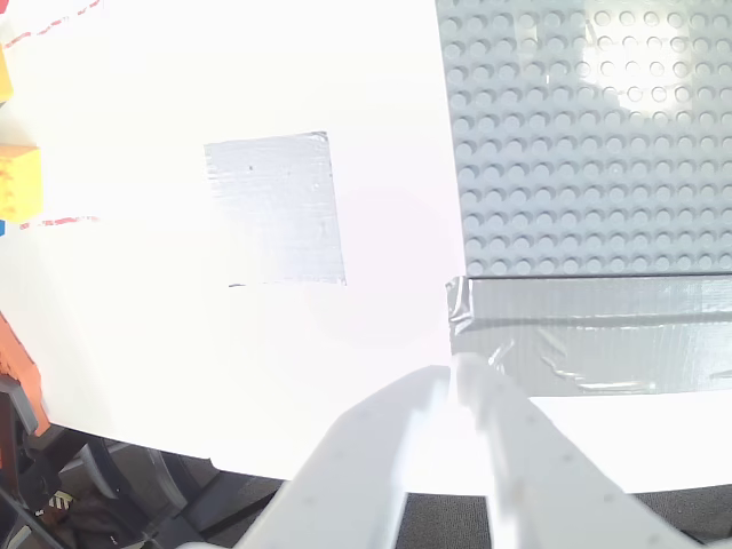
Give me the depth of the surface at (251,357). About 10.0 inches
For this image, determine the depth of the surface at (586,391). About 8.7 inches
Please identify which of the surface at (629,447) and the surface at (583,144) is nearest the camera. The surface at (583,144)
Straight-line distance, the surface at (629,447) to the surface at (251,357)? About 6.3 inches
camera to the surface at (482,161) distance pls About 7.9 inches
